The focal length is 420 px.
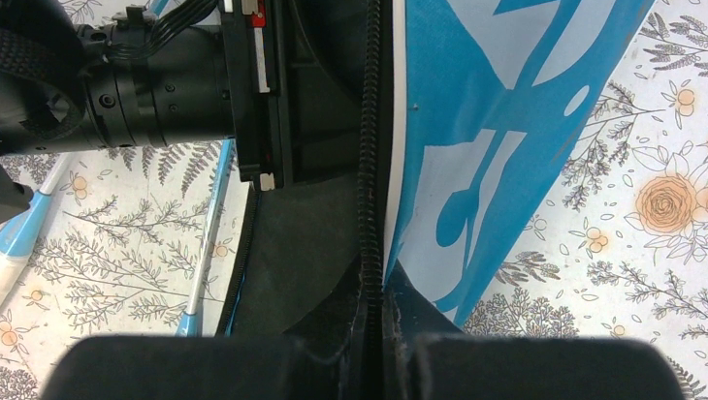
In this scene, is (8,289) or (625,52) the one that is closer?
(625,52)

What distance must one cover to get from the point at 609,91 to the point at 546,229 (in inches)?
3.96

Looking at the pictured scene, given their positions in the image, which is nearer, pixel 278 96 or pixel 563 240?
pixel 278 96

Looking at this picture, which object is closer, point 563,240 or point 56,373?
point 56,373

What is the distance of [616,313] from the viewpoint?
0.916 ft

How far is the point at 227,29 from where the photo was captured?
0.181 meters

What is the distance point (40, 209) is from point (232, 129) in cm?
19.3

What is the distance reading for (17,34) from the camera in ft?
0.460

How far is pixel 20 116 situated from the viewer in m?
0.167

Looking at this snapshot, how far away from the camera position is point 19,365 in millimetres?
333

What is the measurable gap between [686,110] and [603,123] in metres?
0.054

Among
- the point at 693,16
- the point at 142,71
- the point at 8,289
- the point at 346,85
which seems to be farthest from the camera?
the point at 8,289

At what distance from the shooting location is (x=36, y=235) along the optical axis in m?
0.308

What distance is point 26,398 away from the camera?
335mm

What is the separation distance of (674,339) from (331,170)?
0.871ft

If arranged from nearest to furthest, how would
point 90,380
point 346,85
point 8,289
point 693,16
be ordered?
point 90,380
point 346,85
point 693,16
point 8,289

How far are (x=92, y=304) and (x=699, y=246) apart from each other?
1.436 ft

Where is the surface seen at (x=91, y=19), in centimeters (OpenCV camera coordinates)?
(-18.3, -12.6, 30.5)

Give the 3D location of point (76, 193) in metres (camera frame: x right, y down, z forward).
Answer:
(-0.203, -0.005, 0.317)

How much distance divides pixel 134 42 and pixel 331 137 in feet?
0.323

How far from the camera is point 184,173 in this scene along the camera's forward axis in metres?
0.306

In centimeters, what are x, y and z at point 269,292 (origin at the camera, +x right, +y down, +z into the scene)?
(-6.1, 6.7, 30.5)

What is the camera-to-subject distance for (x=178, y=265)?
0.312 meters
